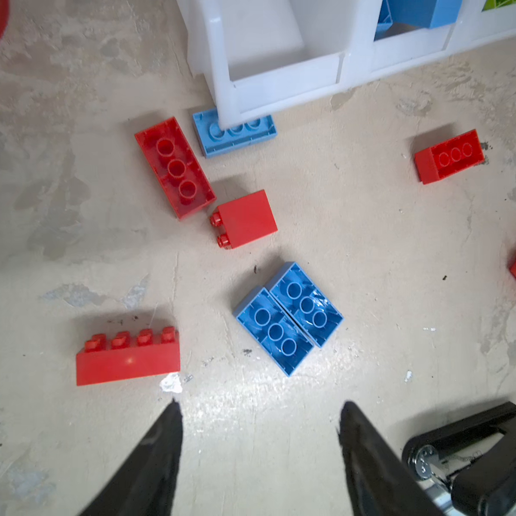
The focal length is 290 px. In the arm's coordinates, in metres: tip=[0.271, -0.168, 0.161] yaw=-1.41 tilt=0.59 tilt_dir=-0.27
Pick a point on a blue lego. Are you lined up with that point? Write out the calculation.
Blue lego: at (218, 140)
Spot straight below the gripper: (209, 327)
Offset right in the picture ≈ 0.004 m
Offset up in the picture ≈ 0.140 m
Picture right, in the arm's axes = (cos(yaw), sin(yaw)) = (cos(-1.41), sin(-1.41)) = (0.160, -0.987)
Picture up, in the arm's axes = (-sin(yaw), cos(yaw)) = (0.987, 0.160)
Move = offset right × picture right + offset up × picture up = 0.004 × (0.160, -0.987) + 0.140 × (0.987, 0.160) = (0.139, 0.018) m
Target = tip + move = (0.271, -0.168) + (0.139, 0.018) = (0.410, -0.150) m
Length of the move = √(0.139² + 0.018²) = 0.140 m
Lined up (within 0.02 m)? 0.140 ≥ 0.02, so no
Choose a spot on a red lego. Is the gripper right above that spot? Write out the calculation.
Red lego: at (163, 144)
Spot straight below the gripper: (209, 327)
Offset right in the picture ≈ -0.036 m
Offset up in the picture ≈ 0.132 m
Picture right, in the arm's axes = (cos(yaw), sin(yaw)) = (cos(-1.41), sin(-1.41)) = (0.160, -0.987)
Picture up, in the arm's axes = (-sin(yaw), cos(yaw)) = (0.987, 0.160)
Move = offset right × picture right + offset up × picture up = -0.036 × (0.160, -0.987) + 0.132 × (0.987, 0.160) = (0.125, 0.057) m
Target = tip + move = (0.271, -0.168) + (0.125, 0.057) = (0.396, -0.111) m
Length of the move = √(0.125² + 0.057²) = 0.137 m
Lined up (within 0.02 m)? 0.137 ≥ 0.02, so no
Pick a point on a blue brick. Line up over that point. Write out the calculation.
Blue brick: at (292, 289)
Spot straight below the gripper: (209, 327)
Offset right in the picture ≈ 0.066 m
Offset up in the picture ≈ 0.029 m
Picture right, in the arm's axes = (cos(yaw), sin(yaw)) = (cos(-1.41), sin(-1.41)) = (0.160, -0.987)
Picture up, in the arm's axes = (-sin(yaw), cos(yaw)) = (0.987, 0.160)
Move = offset right × picture right + offset up × picture up = 0.066 × (0.160, -0.987) + 0.029 × (0.987, 0.160) = (0.039, -0.061) m
Target = tip + move = (0.271, -0.168) + (0.039, -0.061) = (0.310, -0.229) m
Length of the move = √(0.039² + (-0.061)²) = 0.072 m
Lined up before moving (within 0.02 m)? 0.072 ≥ 0.02, so no
